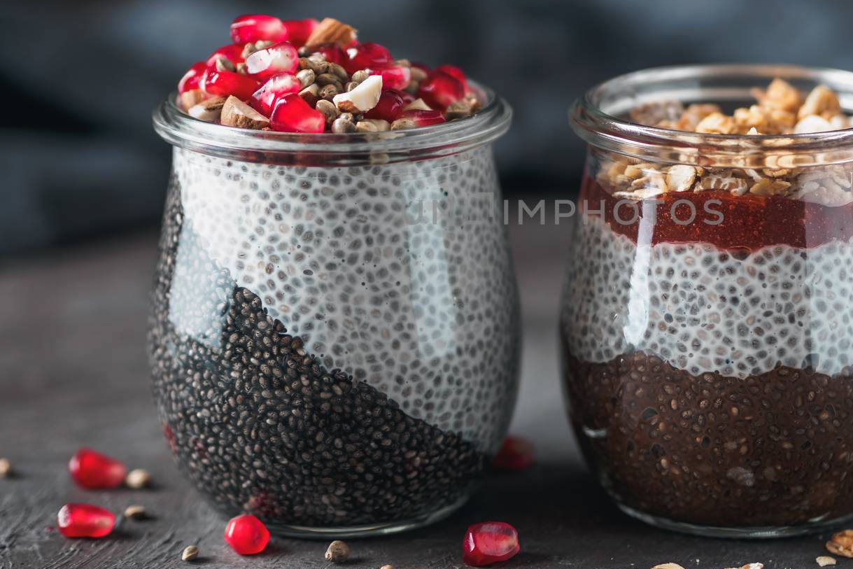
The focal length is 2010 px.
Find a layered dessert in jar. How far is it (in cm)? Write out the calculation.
Pixel: (332, 281)
Opposite edges: (313, 21), (350, 531)
Size in pixels = √((350 - 313)² + (531 - 21)²) = 511 px
True size ≈ 9.8 cm
Distance = focal length · true size / size in pixels = 2010 · 9.8 / 511 = 38.5 cm
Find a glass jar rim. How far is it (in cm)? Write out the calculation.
Pixel: (336, 141)
Opposite edges: (165, 138), (507, 128)
Size in pixels = √((507 - 165)² + (138 - 128)²) = 342 px
True size ≈ 6.5 cm
Distance = focal length · true size / size in pixels = 2010 · 6.5 / 342 = 38.2 cm
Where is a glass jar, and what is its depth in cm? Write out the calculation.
Pixel: (746, 307)
Opposite edges: (742, 66), (746, 536)
Size in pixels = √((746 - 742)² + (536 - 66)²) = 470 px
True size ≈ 9.1 cm
Distance = focal length · true size / size in pixels = 2010 · 9.1 / 470 = 38.9 cm
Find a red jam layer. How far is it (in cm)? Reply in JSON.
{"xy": [742, 217], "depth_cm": 38.0}
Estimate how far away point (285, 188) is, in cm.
37.7
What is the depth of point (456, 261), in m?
0.39
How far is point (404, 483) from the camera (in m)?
0.39
